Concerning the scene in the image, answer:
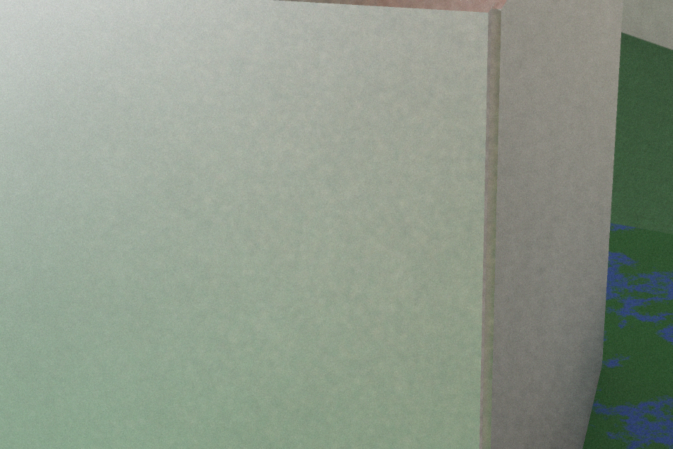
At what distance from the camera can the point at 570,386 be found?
0.941 metres

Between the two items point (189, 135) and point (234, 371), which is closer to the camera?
point (189, 135)

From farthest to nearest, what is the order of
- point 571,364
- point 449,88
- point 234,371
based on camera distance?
point 571,364 > point 234,371 > point 449,88

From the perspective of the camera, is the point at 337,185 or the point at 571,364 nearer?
the point at 337,185

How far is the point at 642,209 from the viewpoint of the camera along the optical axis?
3265 mm

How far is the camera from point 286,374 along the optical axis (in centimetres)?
63.3

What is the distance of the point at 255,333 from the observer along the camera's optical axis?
2.062ft

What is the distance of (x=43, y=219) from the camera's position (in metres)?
0.633

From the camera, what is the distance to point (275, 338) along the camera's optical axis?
627mm

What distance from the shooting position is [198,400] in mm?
649

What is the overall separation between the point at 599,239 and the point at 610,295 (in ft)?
0.800

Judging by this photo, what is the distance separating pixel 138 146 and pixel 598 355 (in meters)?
0.601

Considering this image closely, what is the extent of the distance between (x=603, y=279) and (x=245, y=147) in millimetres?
574

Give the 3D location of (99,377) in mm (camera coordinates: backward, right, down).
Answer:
(-658, -100, 64)

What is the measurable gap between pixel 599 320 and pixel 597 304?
28 millimetres

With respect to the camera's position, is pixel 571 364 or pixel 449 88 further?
pixel 571 364

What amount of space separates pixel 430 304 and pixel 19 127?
6.95 inches

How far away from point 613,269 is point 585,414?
276 mm

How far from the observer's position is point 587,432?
1090 mm

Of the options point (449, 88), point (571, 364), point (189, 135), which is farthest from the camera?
point (571, 364)

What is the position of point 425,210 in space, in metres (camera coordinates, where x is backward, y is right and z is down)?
(-0.586, 0.034, -0.005)

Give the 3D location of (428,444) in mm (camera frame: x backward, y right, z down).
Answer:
(-628, 37, 88)

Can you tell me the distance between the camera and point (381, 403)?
62.6 cm
